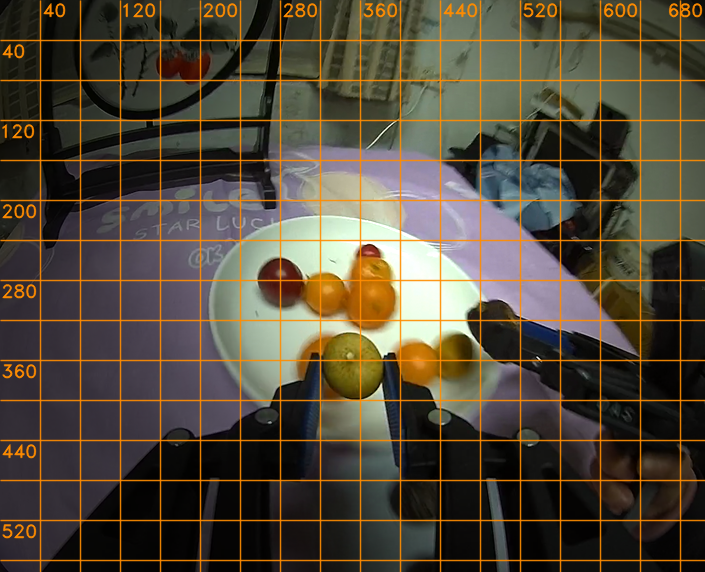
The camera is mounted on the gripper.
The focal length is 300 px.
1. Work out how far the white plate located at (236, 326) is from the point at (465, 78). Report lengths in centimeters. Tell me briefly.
141.6 cm
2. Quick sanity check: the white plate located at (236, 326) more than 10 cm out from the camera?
Yes
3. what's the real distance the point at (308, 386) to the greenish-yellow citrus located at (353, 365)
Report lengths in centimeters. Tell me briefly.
I get 2.9 cm.
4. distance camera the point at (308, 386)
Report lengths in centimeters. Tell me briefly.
9.6 cm from the camera.
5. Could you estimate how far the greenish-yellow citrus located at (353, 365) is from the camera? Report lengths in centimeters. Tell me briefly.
It's roughly 12.1 cm from the lens.
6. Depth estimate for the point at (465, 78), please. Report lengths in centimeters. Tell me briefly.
Approximately 103.5 cm.
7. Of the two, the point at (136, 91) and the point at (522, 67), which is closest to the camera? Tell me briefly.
Looks like the point at (136, 91).
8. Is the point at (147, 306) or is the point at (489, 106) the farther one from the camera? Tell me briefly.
The point at (489, 106) is further away.
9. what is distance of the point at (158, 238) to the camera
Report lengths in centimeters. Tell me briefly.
Somewhere near 28.3 cm.
